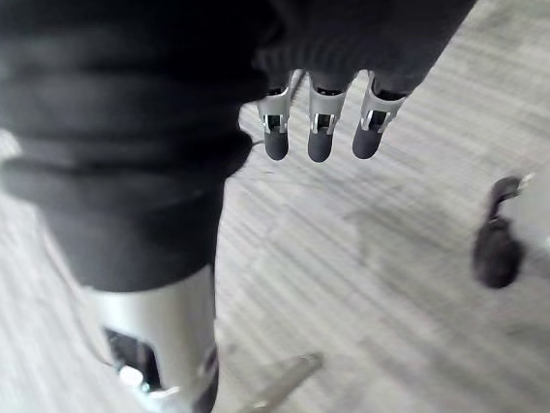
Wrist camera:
Between the carpet @ x=379, y=258 and the spot at pixel x=191, y=275, which is at greater depth? Tell me briefly.
That would be the carpet @ x=379, y=258.

how far is the spot at pixel x=366, y=267 from the carpet @ x=379, y=258 in real life
[centimeters] Tell me briefly.
They're about 2.9 centimeters apart.

camera distance: the spot at pixel x=9, y=193 less than the spot at pixel x=485, y=295? Write 1 for yes and 0 for no.
1

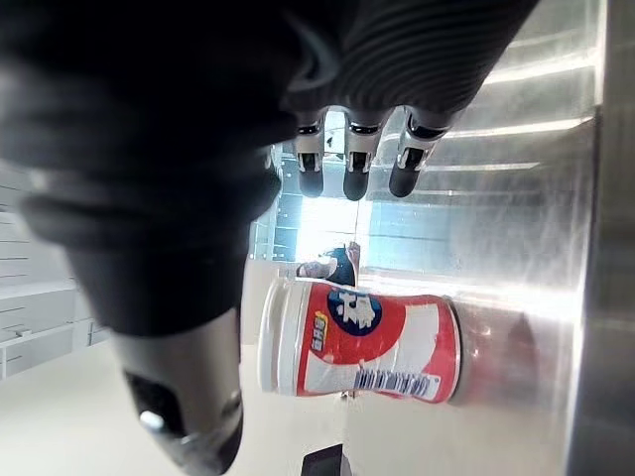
Between the jar @ x=361, y=336 and the spot at pixel x=623, y=445, which is at greater depth? Tell me briefly.
That would be the jar @ x=361, y=336.

how far is the jar @ x=361, y=336 from the spot at pixel x=104, y=263 in real life
[centimeters] Tell me briefly.
They're about 12.8 centimeters apart.

camera distance: the spot at pixel x=234, y=264 less than the spot at pixel x=465, y=454? Write 1 for yes and 0 for no.
1

